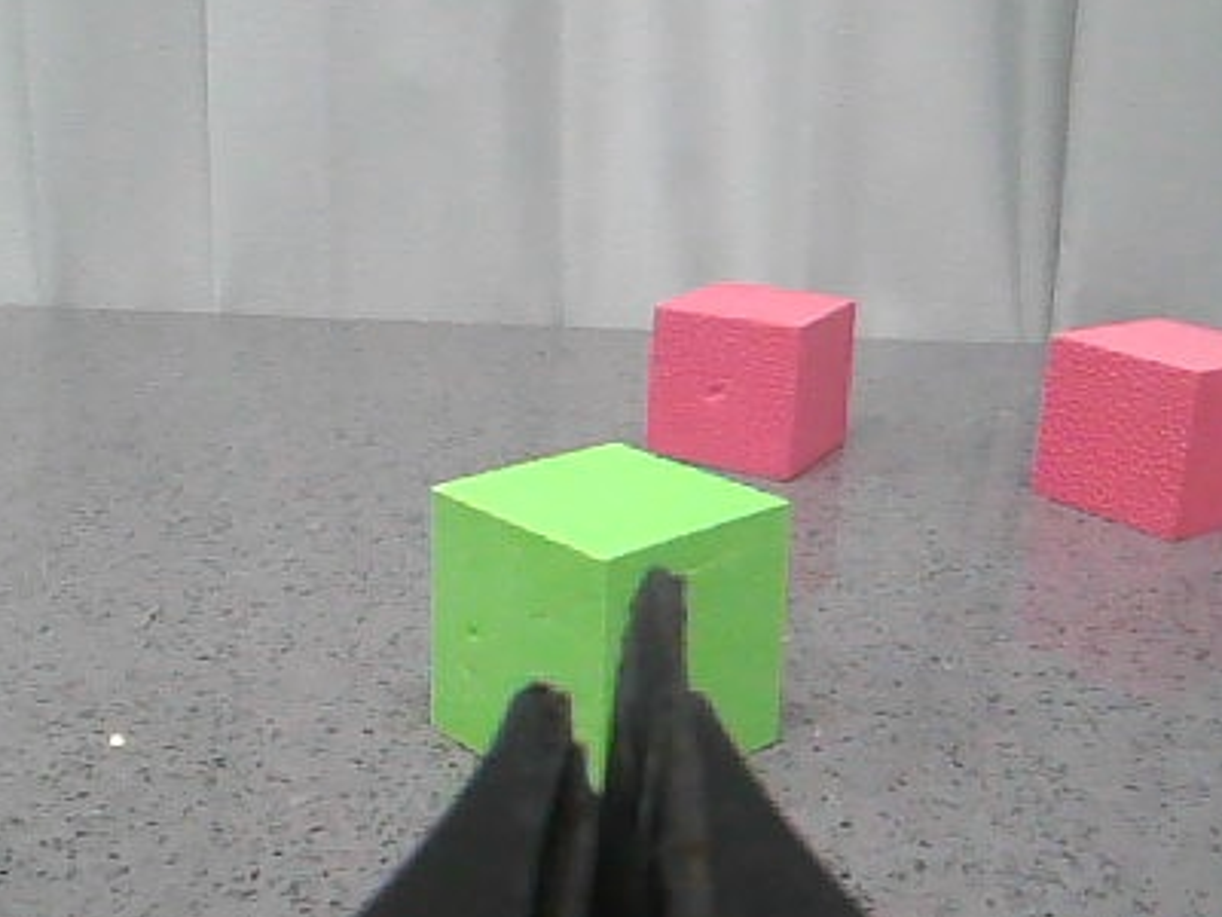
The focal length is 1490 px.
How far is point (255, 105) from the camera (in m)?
0.762
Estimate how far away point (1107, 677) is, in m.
0.404
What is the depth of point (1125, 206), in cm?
76.6
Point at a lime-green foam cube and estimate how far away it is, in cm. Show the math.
Pixel: (545, 545)
Edge pixels: (435, 611), (783, 611)
Size in pixels = 783 − 435 = 348 px
Real size ≈ 8.1 cm
Distance from the camera = focal length × real size ÷ size in pixels = 1490 × 8.1 ÷ 348 = 34.7 cm
